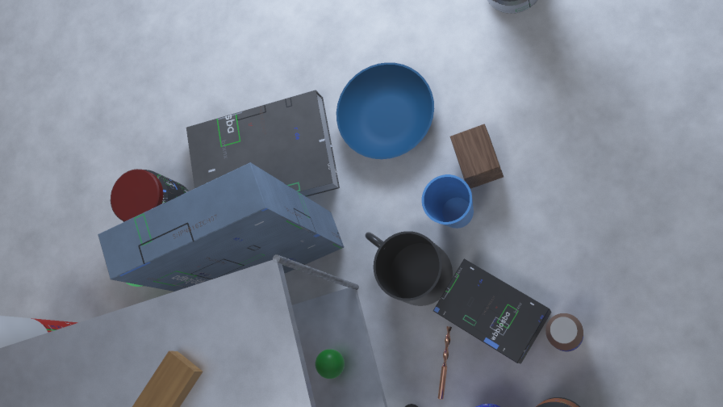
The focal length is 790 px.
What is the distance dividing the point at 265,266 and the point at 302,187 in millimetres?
317

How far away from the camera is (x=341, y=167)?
1163 mm

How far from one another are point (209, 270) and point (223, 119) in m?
0.285

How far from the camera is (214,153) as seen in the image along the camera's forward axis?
3.884ft

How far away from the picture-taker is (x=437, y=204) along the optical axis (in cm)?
108.3

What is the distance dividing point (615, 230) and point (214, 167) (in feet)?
1.893

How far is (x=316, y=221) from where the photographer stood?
1046 mm

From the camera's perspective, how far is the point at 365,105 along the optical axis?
116.7 cm

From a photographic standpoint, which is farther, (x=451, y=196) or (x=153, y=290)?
(x=153, y=290)

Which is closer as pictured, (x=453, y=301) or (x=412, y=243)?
(x=453, y=301)

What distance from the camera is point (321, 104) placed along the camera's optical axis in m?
1.182

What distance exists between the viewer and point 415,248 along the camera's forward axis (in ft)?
3.626

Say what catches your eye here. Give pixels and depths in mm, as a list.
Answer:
- box (492, 311): 998 mm
- mug (411, 267): 1101 mm
- bowl (385, 111): 1158 mm

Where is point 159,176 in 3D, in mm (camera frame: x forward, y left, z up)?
(1144, 292, 39)

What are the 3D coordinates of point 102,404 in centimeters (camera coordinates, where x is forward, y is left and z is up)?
(84.9, 27.7, -21.6)

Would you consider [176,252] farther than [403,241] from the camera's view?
No

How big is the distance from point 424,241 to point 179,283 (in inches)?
13.00

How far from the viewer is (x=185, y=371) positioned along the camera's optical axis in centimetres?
81.1
